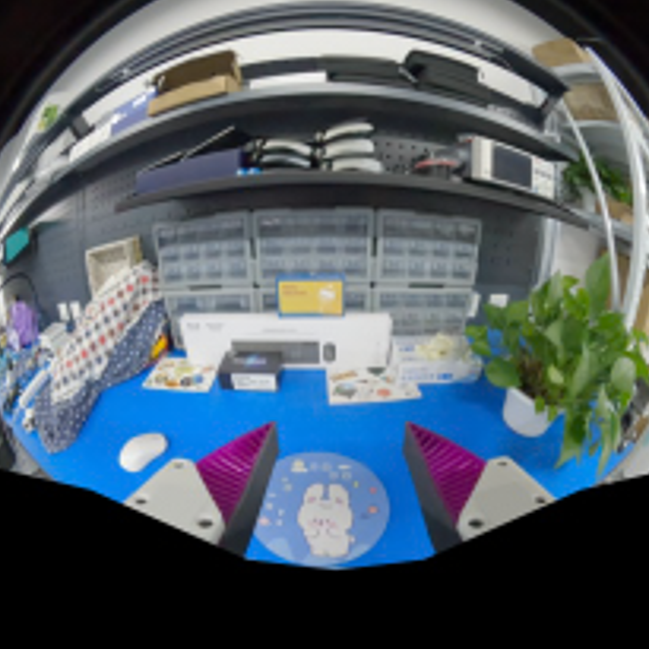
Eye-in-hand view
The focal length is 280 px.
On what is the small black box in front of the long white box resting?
On the blue table
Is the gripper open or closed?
The gripper is open
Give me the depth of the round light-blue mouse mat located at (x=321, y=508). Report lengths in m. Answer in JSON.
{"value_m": 0.349}
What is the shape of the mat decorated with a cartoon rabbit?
The mat with the cartoon rabbit is round.
